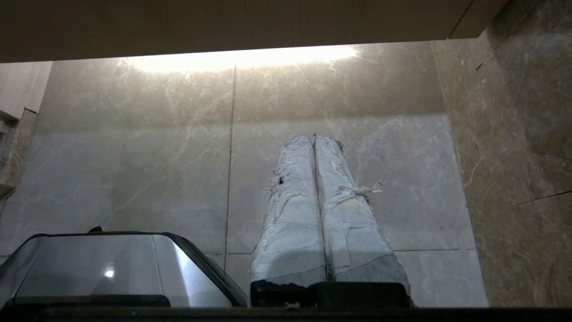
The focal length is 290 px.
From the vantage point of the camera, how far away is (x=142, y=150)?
697 mm

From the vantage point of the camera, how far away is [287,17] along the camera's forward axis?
1.649 ft

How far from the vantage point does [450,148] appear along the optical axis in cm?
67.8

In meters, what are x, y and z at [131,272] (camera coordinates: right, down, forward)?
(-0.233, 0.165, 0.428)

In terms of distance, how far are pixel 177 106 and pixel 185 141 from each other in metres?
0.10

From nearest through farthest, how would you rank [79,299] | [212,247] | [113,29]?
[79,299] < [113,29] < [212,247]

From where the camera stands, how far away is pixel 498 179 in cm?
53.9

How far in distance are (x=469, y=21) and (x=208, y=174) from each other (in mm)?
609

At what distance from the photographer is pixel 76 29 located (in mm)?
509

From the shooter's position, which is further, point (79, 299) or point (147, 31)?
point (147, 31)

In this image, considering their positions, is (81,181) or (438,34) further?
(81,181)

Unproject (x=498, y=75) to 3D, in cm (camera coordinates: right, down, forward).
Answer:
(38.9, -16.0, 52.1)

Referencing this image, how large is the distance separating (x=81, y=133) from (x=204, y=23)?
47.0cm

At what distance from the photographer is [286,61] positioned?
747 mm

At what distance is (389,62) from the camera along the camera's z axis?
29.92 inches

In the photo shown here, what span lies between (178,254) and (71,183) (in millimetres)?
454

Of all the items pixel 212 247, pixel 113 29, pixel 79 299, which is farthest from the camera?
pixel 212 247

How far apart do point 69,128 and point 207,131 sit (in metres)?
0.37

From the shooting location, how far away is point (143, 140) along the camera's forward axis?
70.4 cm

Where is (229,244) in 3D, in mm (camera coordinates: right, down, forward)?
(-128, 185, 645)

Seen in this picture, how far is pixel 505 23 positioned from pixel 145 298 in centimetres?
74.1

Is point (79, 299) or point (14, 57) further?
point (14, 57)

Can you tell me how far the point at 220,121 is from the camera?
2.305ft
